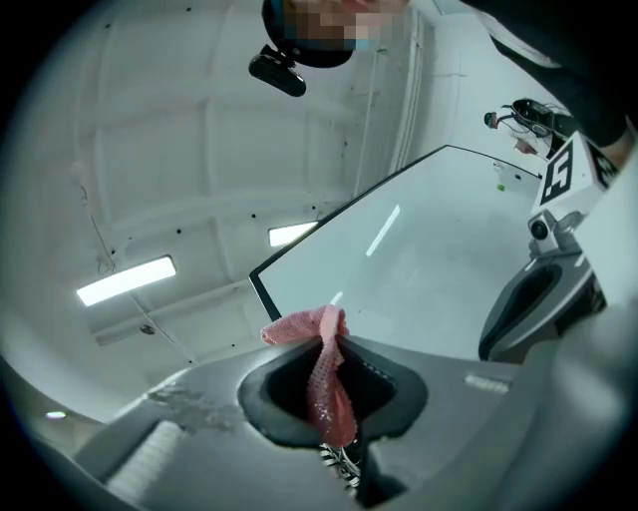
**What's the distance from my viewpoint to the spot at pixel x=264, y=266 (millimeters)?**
325 mm.

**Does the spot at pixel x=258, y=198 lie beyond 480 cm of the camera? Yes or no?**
No.

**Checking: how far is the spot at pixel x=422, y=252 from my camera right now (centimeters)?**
23.3 cm.

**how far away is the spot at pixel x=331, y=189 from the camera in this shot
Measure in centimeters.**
248.6 cm.

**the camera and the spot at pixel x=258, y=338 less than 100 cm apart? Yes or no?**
No.

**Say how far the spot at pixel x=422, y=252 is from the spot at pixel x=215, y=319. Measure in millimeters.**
3085 mm.

